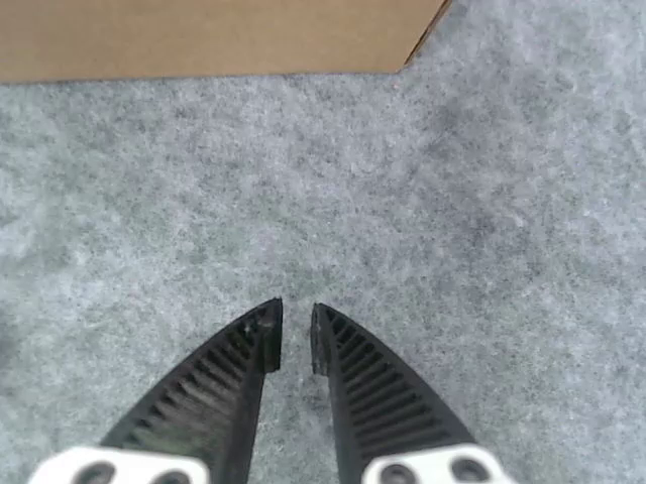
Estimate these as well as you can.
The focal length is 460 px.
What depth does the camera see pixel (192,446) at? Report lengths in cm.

8.2cm

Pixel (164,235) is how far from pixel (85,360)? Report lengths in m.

0.051m

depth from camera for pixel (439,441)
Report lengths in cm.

8.2cm

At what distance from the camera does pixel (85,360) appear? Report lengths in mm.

162mm

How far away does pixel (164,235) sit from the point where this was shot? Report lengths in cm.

17.0cm

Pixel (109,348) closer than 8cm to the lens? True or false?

False

